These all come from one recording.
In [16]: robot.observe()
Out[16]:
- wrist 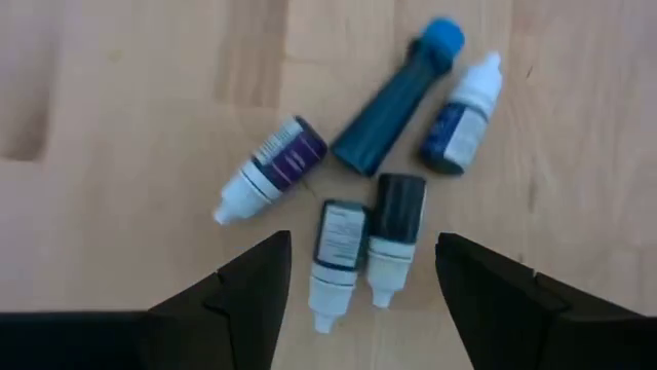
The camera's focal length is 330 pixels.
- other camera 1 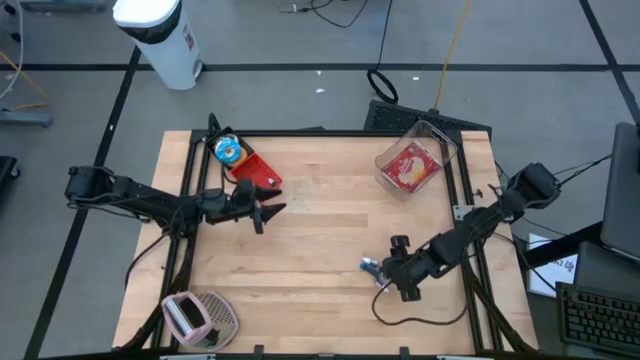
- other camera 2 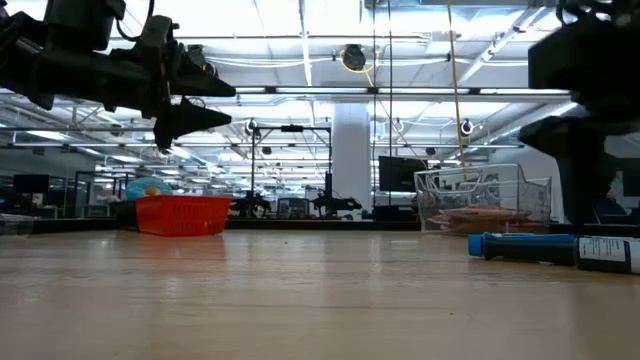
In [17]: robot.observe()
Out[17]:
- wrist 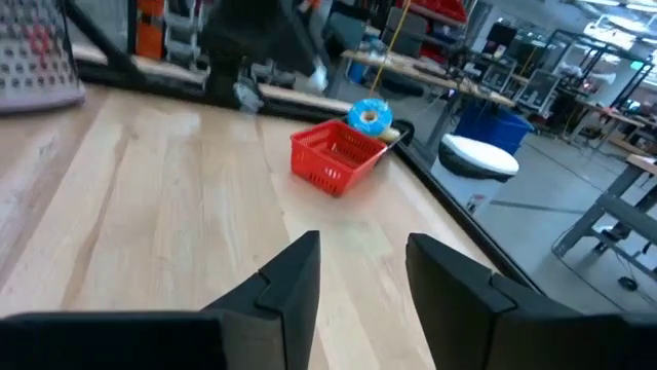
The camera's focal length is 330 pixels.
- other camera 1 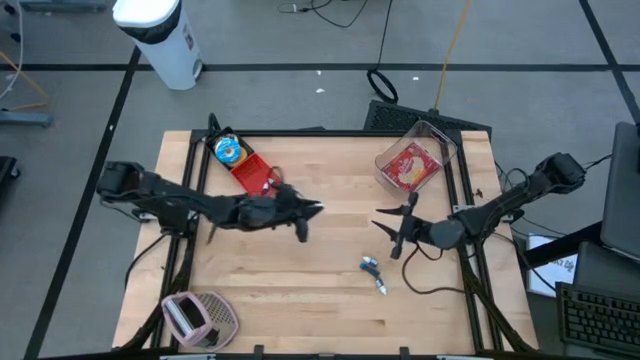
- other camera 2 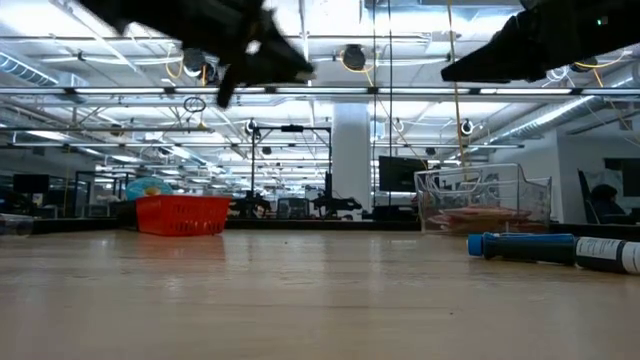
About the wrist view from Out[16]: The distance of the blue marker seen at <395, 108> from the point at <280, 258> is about 0.072 metres.
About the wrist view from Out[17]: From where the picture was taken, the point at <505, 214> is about 2.797 metres away.
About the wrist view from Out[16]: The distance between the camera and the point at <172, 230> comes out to 0.140 metres.
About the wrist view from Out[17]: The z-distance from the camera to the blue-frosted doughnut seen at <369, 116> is 0.632 metres.
